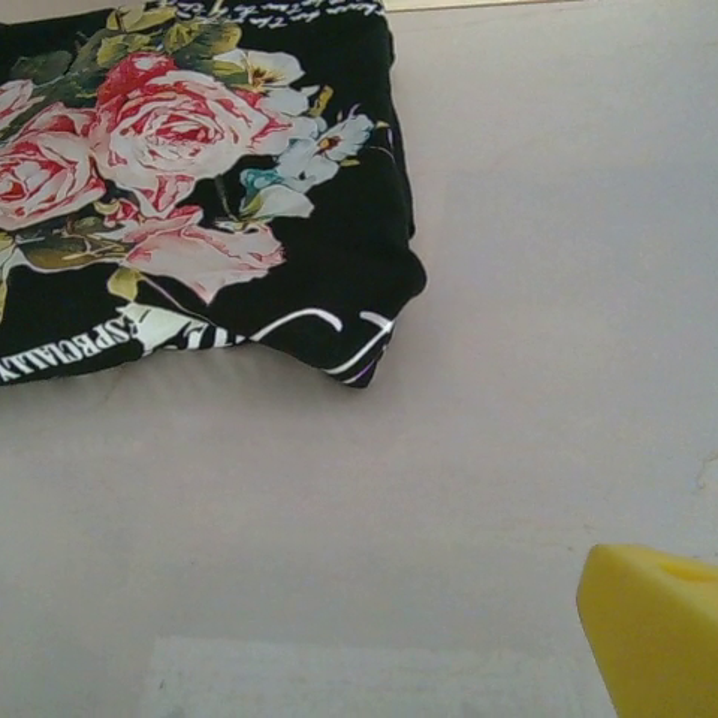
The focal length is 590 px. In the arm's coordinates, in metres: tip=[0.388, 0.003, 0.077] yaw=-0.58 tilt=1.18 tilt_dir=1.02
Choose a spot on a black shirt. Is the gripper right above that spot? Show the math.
Black shirt: at (123, 195)
Going straight down, the gripper lands at: (301, 678)
Gap right in the image ~ -0.055 m
Gap up in the image ~ 0.142 m
Image right, in the arm's axes = (cos(yaw), sin(yaw)) = (cos(-0.58), sin(-0.58)) = (0.836, -0.548)
Image up, in the arm's axes = (-sin(yaw), cos(yaw)) = (0.548, 0.836)
Move = gap right * image right + gap up * image up = -0.055 * (0.836, -0.548) + 0.142 * (0.548, 0.836) = (0.032, 0.149) m
New position = tip + move = (0.388, 0.003) + (0.032, 0.149) = (0.420, 0.152) m
Distance to move = sqrt(0.032**2 + 0.149**2) = 0.152 m
Lined up (within 0.02 m)? 0.152 >= 0.02, so no
